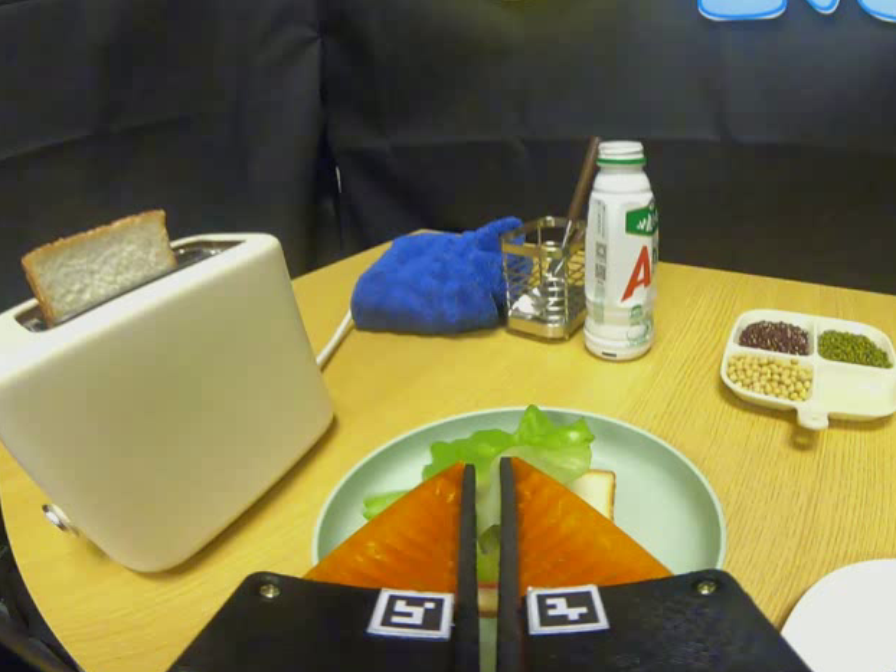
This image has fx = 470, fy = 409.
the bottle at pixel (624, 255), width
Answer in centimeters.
5.9 centimeters
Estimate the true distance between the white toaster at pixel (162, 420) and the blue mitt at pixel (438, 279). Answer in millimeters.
319 millimeters
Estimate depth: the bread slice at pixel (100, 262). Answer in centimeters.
19.6 centimeters
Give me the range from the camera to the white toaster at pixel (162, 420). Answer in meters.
0.177 meters
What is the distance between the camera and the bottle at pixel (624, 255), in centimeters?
36.4 centimeters
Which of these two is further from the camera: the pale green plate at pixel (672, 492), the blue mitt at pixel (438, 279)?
The blue mitt
